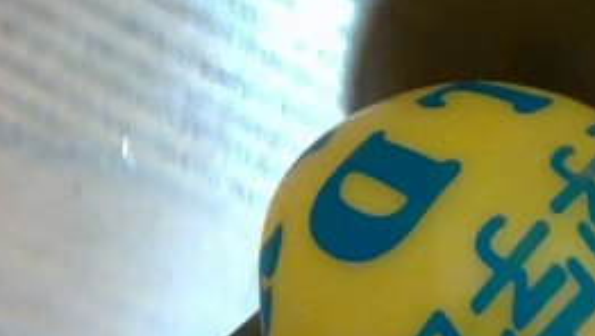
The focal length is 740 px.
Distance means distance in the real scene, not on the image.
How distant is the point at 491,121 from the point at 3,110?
96mm

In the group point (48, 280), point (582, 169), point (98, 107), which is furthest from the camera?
point (48, 280)

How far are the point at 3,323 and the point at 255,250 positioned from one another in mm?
66

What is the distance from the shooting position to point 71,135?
140mm

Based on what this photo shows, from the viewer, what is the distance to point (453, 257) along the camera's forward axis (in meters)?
0.06

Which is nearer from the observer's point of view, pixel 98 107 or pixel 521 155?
pixel 521 155

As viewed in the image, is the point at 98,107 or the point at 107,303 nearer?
the point at 98,107

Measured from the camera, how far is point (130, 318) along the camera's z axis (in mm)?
172

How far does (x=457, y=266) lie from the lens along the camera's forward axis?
6.3 cm

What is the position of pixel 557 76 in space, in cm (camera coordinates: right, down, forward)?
(4.0, -1.4, 10.7)

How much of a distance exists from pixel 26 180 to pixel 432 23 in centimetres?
8.3

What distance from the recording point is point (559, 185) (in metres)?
0.07

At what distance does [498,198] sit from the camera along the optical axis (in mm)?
65

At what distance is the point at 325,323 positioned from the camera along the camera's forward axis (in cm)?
6.7

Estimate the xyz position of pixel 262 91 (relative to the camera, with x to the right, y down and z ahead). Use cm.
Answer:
(-0.5, -1.2, 12.3)

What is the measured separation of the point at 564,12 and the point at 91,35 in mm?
74

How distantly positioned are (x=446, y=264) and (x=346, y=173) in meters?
0.01

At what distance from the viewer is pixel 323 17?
0.11m

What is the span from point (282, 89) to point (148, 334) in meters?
0.08

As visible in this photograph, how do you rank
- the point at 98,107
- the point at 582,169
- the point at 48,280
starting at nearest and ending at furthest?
the point at 582,169
the point at 98,107
the point at 48,280

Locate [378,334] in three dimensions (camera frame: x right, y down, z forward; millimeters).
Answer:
(7, 14, 64)

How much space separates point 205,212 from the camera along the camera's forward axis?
145mm

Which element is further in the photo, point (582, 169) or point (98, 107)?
point (98, 107)
